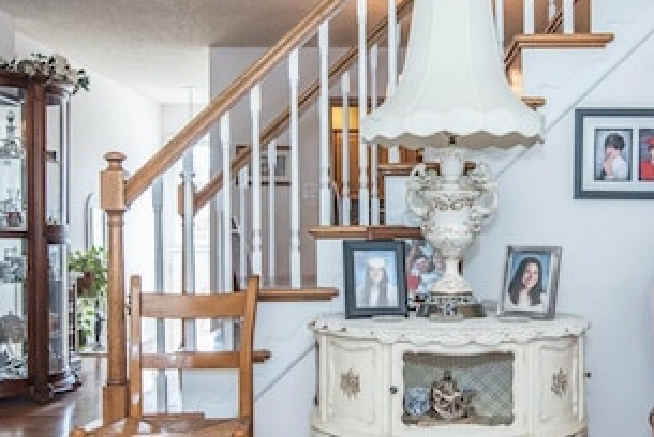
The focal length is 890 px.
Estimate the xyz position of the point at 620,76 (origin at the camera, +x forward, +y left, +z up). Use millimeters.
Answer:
(3145, -1064, 517)

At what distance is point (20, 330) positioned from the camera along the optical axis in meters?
6.11

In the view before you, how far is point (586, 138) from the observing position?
3.14m

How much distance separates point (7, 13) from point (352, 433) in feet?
17.3

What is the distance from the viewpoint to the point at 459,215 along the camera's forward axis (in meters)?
2.75

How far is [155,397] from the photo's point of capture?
142 inches

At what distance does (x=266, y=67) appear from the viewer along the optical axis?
314cm

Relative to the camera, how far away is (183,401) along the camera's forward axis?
10.7ft

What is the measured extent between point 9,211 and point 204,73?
3361mm

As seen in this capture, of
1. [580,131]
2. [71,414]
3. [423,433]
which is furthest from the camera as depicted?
[71,414]

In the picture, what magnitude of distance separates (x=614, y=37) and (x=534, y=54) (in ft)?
0.95

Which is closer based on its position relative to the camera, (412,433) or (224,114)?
(412,433)

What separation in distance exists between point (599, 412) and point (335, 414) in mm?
1130

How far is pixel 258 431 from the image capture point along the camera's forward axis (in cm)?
324

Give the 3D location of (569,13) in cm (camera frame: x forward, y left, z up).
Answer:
(320, -89, 75)

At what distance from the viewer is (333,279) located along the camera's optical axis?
3238 mm

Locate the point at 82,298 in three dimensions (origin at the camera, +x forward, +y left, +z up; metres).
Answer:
(8.80, 2.31, -0.77)

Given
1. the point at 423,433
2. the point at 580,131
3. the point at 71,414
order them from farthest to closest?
the point at 71,414, the point at 580,131, the point at 423,433

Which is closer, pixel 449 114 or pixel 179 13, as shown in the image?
pixel 449 114

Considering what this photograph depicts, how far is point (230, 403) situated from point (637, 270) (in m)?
1.55

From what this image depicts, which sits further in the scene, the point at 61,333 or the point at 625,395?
the point at 61,333

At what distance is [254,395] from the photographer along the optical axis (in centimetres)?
320

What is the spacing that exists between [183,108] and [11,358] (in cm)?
605
